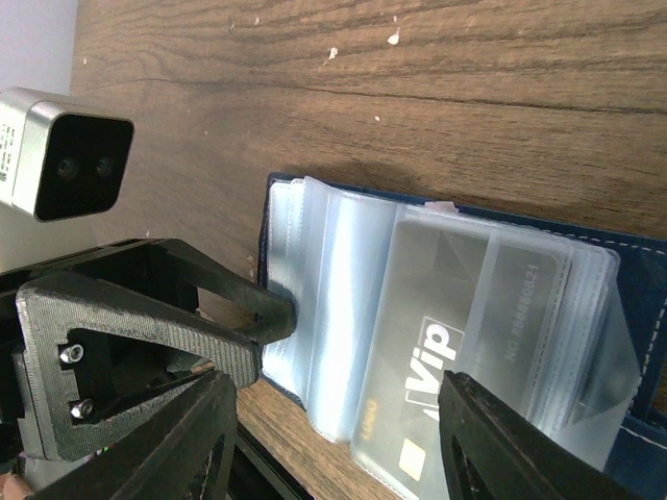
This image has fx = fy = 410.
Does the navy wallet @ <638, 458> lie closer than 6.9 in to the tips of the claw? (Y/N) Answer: Y
